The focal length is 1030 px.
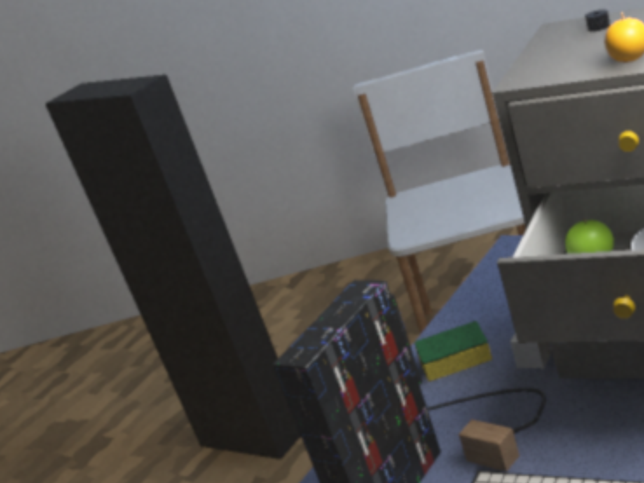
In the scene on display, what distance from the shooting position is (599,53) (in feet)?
4.775

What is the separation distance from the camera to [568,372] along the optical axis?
1542 millimetres

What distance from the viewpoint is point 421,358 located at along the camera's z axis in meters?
1.685

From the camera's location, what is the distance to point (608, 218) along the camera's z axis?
1580 mm

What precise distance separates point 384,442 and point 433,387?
0.965 ft

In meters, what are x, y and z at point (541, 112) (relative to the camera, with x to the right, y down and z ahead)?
(0.306, -0.180, 1.412)

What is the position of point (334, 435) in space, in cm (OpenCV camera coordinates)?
(1.6, 24.5, 130.4)

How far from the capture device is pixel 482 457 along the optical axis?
1.449m

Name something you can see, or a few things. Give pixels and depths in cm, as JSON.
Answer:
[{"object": "sponge", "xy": [452, 351], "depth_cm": 167.4}, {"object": "block", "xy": [489, 445], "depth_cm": 142.4}]

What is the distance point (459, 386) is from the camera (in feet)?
5.420

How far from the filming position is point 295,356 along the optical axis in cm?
128.8

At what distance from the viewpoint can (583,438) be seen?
1440 mm
